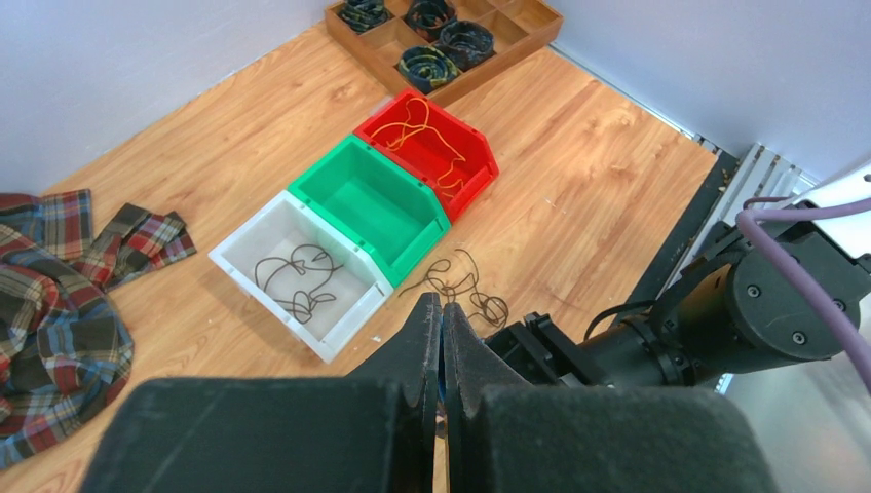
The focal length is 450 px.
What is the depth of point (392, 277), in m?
0.56
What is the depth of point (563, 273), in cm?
63.3
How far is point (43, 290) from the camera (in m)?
0.50
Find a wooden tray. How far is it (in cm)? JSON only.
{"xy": [521, 21], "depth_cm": 82.1}
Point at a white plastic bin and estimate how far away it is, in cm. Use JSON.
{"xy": [286, 226], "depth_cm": 58.6}
